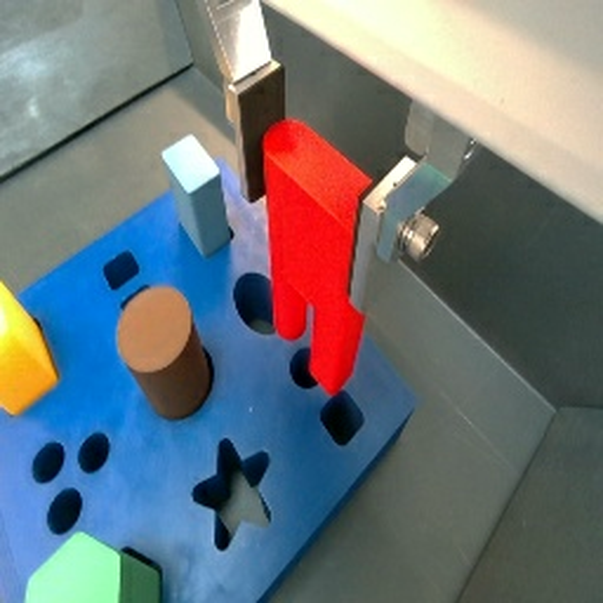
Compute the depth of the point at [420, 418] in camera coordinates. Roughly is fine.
About 28cm.
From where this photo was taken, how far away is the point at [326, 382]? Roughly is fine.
About 20cm.
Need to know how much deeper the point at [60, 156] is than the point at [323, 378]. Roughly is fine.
About 21cm.
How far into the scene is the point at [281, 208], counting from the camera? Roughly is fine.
About 15cm.
